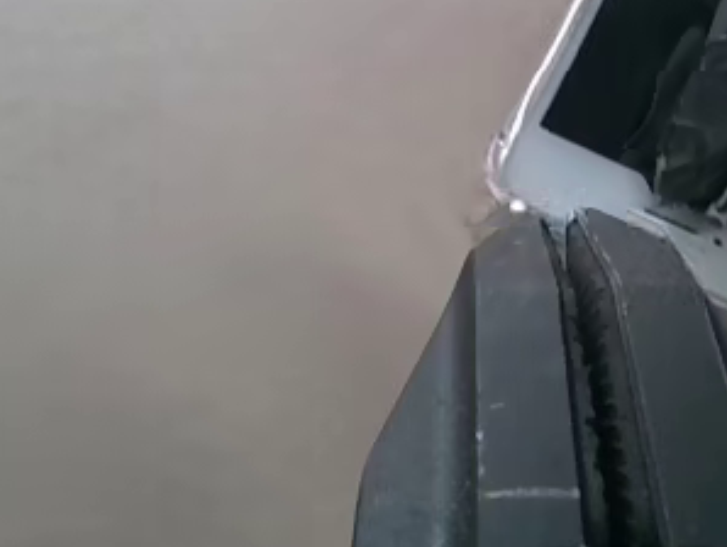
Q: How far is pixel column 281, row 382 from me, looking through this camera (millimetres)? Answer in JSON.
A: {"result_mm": 132}
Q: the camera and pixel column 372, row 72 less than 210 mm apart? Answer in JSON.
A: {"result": true}
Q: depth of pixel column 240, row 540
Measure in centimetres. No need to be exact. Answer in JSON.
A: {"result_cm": 12}
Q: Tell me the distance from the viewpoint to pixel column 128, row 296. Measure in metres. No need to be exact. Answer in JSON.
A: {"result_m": 0.14}
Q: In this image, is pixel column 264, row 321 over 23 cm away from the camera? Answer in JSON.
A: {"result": false}
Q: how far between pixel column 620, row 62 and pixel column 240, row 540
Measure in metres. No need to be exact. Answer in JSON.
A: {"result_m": 0.10}
